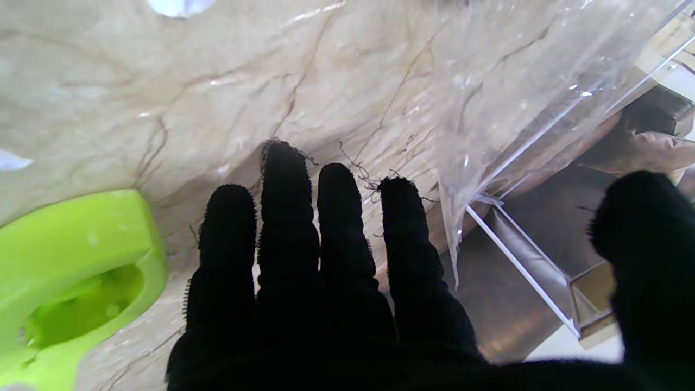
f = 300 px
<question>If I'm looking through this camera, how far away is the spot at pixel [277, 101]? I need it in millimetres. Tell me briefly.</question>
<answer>It's roughly 117 mm from the lens.</answer>
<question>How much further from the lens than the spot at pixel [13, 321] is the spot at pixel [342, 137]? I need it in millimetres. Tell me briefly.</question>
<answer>Estimated 71 mm.</answer>
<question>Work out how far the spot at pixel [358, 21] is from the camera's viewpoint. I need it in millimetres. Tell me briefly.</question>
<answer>It's about 109 mm away.</answer>
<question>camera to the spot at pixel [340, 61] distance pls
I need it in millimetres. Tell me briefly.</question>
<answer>118 mm.</answer>
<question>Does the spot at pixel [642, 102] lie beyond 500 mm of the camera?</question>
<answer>Yes</answer>
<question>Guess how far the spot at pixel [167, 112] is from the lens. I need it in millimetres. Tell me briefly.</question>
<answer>Its depth is about 96 mm.</answer>
